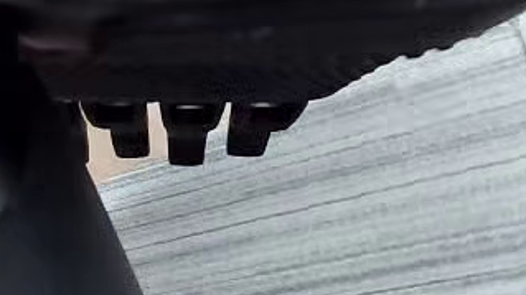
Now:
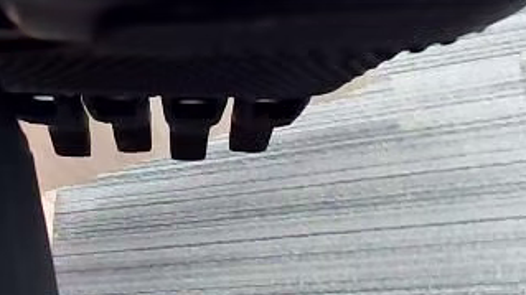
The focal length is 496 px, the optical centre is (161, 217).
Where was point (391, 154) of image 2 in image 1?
[392, 114]
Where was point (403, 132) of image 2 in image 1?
[400, 91]
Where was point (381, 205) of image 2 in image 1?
[390, 164]
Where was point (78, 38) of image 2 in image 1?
on the gripper
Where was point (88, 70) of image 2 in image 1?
on the gripper
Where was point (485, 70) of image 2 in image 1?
hidden
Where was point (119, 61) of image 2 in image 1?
on the gripper
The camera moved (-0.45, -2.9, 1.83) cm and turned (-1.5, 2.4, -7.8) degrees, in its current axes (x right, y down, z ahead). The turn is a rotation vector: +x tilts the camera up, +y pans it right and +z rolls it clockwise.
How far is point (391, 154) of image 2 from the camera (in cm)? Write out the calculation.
In image 1: (392, 114)
Lens distortion: small
Without the rotation = (392, 114) rotated by (1.5, -2.4, 7.8) degrees = (381, 133)
Parallax in y = 133 − 154 = -21 px
Pixels from centre = 133 − 217 = -84 px
Depth = (focal length × move down − pixels from centre × move ahead) ÷ parallax = (496 × (-2.9) − (-84) × 1.83) ÷ (-21) = (-1438.4 − (-153.72)) ÷ (-21) = -1284.68 ÷ (-21) = 61.2 cm
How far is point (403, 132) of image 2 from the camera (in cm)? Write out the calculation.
In image 1: (400, 91)
Lens distortion: small
Without the rotation = (400, 91) rotated by (1.5, -2.4, 7.8) degrees = (392, 112)
Parallax in y = 112 − 132 = -20 px
Pixels from centre = 112 − 217 = -105 px
Depth = (focal length × move down − pixels from centre × move ahead) ÷ parallax = (496 × (-2.9) − (-105) × 1.83) ÷ (-20) = (-1438.4 − (-192.15)) ÷ (-20) = -1246.25 ÷ (-20) = 62.3 cm
